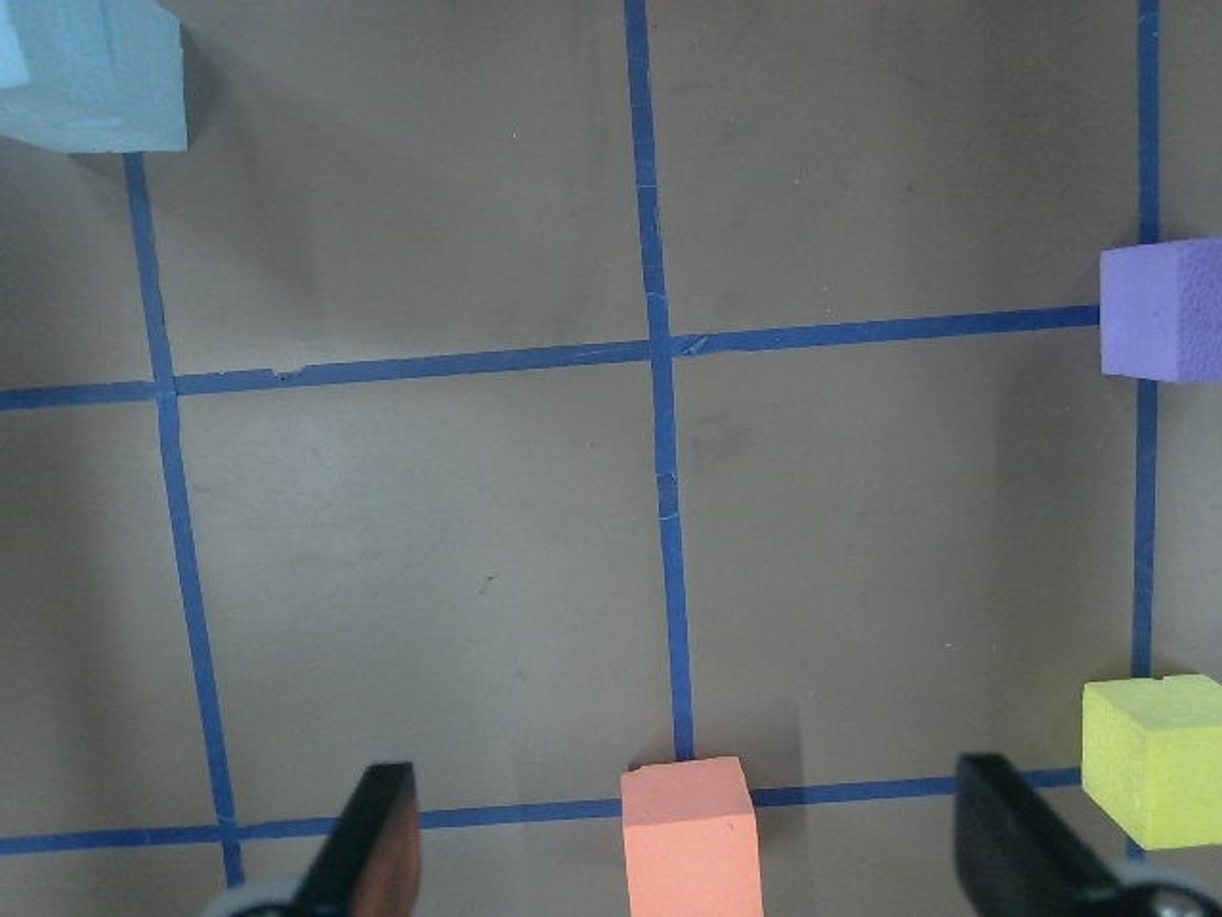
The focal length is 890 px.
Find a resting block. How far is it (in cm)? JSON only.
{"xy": [1152, 734], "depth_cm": 40.2}
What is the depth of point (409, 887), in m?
0.140
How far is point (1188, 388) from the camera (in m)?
0.434
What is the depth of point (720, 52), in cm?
41.2
